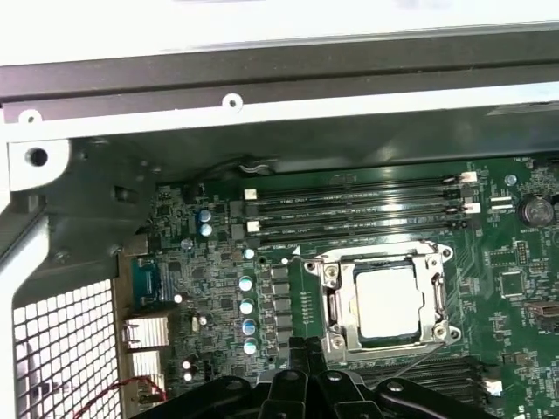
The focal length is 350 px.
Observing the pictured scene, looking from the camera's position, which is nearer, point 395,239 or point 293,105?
point 293,105

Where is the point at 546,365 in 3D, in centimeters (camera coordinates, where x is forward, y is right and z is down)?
(23.6, 18.4, 10.5)

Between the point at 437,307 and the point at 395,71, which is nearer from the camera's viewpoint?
the point at 395,71

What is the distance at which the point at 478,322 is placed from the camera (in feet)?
0.772

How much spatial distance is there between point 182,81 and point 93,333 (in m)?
0.142

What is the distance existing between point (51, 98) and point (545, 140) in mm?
250

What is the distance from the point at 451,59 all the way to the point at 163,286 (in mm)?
206

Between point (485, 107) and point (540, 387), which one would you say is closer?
point (485, 107)

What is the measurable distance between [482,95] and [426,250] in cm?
16.3

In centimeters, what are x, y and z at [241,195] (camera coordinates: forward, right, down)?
(23.2, -2.6, -1.3)

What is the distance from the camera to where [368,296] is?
225mm

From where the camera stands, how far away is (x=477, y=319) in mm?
235

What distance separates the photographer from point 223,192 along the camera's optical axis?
0.233 m

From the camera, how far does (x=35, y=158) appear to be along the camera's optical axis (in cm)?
8.9

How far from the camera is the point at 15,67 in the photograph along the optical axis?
0.272 ft

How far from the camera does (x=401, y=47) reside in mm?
86

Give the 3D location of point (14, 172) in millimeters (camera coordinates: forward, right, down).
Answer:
(86, -67, -10)

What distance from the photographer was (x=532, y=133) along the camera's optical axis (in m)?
0.185

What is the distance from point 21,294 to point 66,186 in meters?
0.047

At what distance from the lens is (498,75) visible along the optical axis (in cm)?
8.8

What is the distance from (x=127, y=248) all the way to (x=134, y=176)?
0.203 feet
